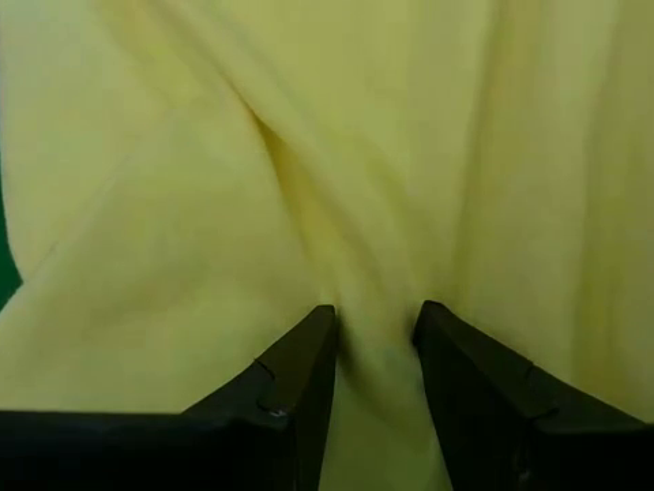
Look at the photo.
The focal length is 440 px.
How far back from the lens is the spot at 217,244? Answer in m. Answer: 0.114 m
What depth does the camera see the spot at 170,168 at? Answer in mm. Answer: 115 mm
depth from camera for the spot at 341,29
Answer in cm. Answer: 11.5 cm
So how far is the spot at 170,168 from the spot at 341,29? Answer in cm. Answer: 5.7 cm
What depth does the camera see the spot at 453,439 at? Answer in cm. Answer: 8.2 cm
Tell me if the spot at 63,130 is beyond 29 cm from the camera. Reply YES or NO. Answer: NO
